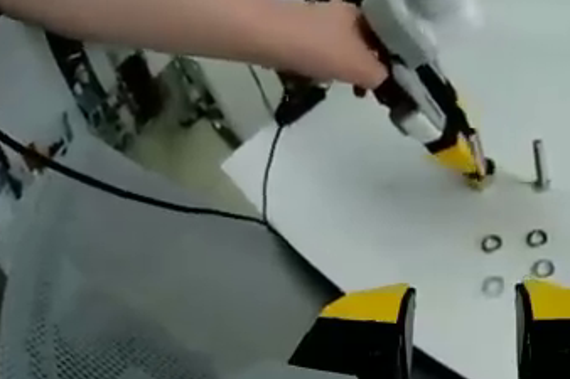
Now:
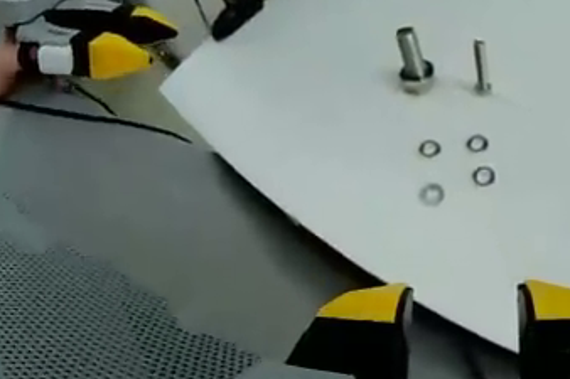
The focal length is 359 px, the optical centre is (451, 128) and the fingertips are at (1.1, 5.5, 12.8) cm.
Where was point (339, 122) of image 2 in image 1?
[402, 215]
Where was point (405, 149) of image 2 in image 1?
[466, 243]
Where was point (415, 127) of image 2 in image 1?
[476, 222]
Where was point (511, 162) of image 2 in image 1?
[569, 254]
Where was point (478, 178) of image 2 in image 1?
[538, 270]
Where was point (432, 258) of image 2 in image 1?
[491, 345]
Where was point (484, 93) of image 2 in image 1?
[543, 189]
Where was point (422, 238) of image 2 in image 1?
[482, 327]
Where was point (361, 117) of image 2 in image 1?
[424, 211]
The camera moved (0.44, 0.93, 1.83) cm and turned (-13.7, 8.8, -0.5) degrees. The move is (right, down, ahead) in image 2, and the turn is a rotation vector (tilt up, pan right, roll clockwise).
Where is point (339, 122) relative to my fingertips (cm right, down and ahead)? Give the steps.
Match in image 1: (402, 215)
Lens distortion: small
Corrected for the turn = (402, 215) rotated by (13.7, -8.8, 0.5) degrees = (346, 128)
Parallax in x = 346 − 339 = 7 px, too small to triangulate
Depth by eye ≈ 34.6 cm
Right of the camera ≈ -11.1 cm
Down from the camera ≈ -0.6 cm
Offset = (right, down, depth) − fingertips = (-11.1, -0.6, 34.6) − (1.1, 5.5, 12.8) = (-12.2, -6.1, 21.8) cm
Between the fingers? no
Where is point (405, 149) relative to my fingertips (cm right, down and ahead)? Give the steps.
Match in image 1: (466, 243)
Lens distortion: small
Corrected for the turn = (466, 243) rotated by (13.7, -8.8, 0.5) degrees = (410, 154)
Parallax in x = 410 − 405 = 5 px, too small to triangulate
Depth by eye ≈ 31.4 cm
Right of the camera = (x − centre x) × depth ÷ focal length = (405 − 451) × 31.4 ÷ 359 = -4.0 cm
Down from the camera = (y − centre y) × depth ÷ focal length = (149 − 128) × 31.4 ÷ 359 = 1.8 cm
Offset = (right, down, depth) − fingertips = (-4.0, 1.8, 31.4) − (1.1, 5.5, 12.8) = (-5.1, -3.7, 18.6) cm
Between the fingers? no
